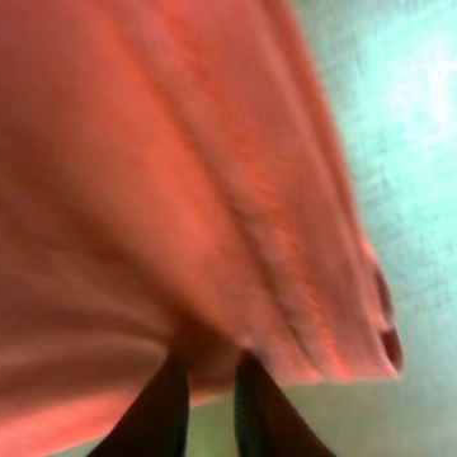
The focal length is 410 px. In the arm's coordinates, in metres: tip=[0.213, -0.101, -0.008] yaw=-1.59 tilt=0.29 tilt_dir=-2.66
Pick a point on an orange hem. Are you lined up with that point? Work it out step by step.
Orange hem: at (291, 279)
Where the gripper would land: (208, 367)
Offset right in the image ≈ 0.016 m
Offset up in the image ≈ 0.026 m
Image right, in the arm's axes = (cos(yaw), sin(yaw)) = (cos(-1.59), sin(-1.59)) = (-0.019, -1.000)
Image up, in the arm's axes = (-sin(yaw), cos(yaw)) = (1.000, -0.019)
Move = offset right · image right + offset up · image up = 0.016 · (-0.019, -1.000) + 0.026 · (1.000, -0.019) = (0.026, -0.016) m
New position = tip + move = (0.213, -0.101) + (0.026, -0.016) = (0.239, -0.117) m
Length of the move = √(0.026² + (-0.016)²) = 0.031 m
Lined up (within 0.02 m)? 0.031 ≥ 0.02, so no
